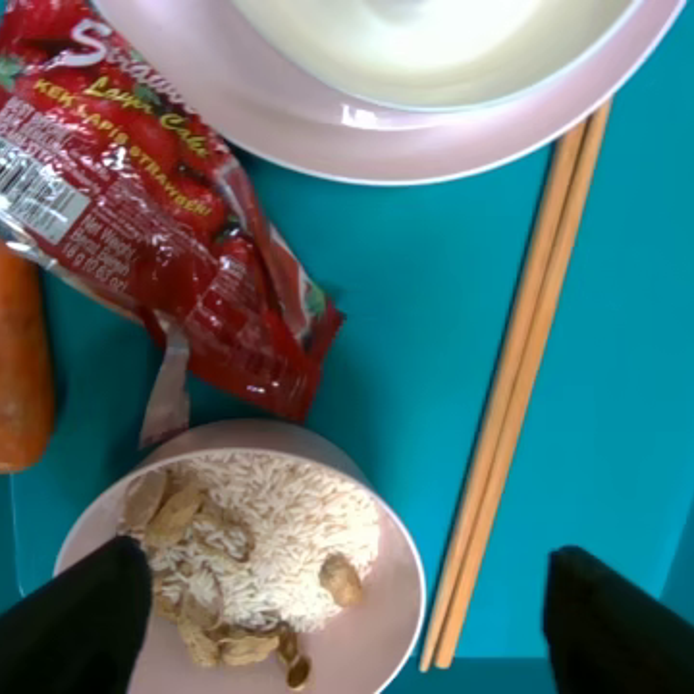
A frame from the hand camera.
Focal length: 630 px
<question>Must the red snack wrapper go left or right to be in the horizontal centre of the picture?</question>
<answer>Right.</answer>
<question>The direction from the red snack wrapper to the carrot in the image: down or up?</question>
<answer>Down.</answer>
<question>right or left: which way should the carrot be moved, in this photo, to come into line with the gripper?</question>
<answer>Right.</answer>
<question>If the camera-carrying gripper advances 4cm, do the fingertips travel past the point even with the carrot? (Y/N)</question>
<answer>N.</answer>
